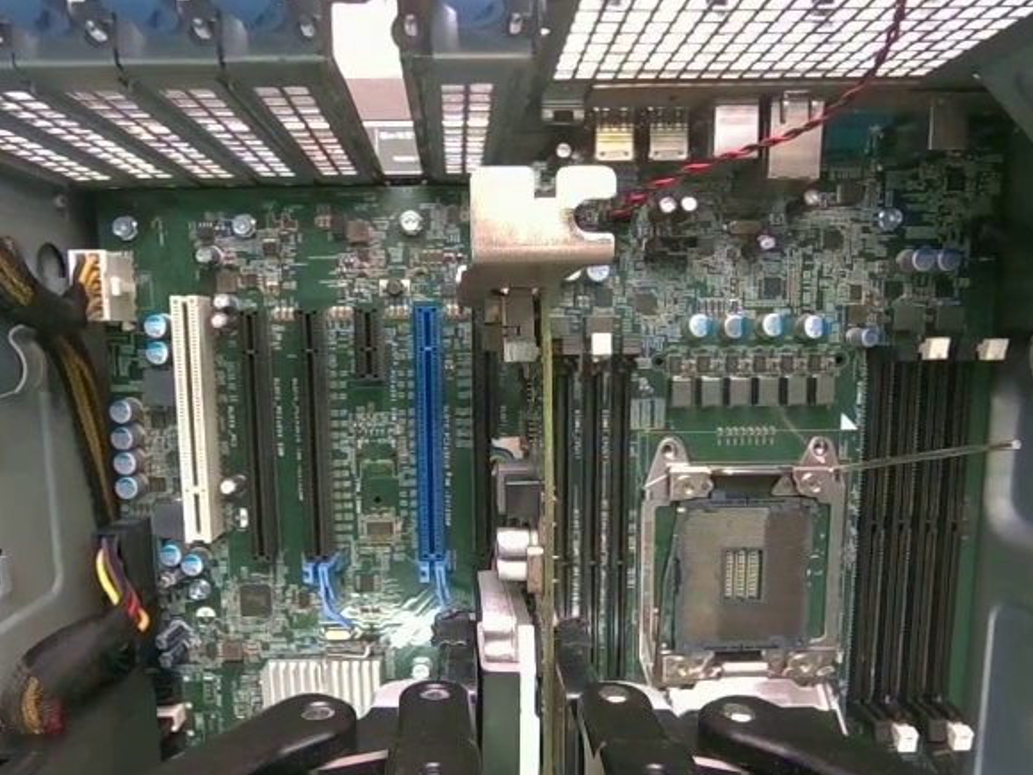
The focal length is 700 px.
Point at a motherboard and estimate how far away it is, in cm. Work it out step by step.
Location: (330, 439)
Edge pixels: (116, 460), (969, 406)
Span in the image = √((969 − 116)² + (460 − 406)²) = 855 px
Physical span ≈ 30.8 cm
Distance = focal length × physical span / span in the image = 700 × 30.8 / 855 = 25.2 cm
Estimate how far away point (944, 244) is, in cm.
25.0
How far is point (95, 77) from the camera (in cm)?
14.2
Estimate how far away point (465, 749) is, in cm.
9.0
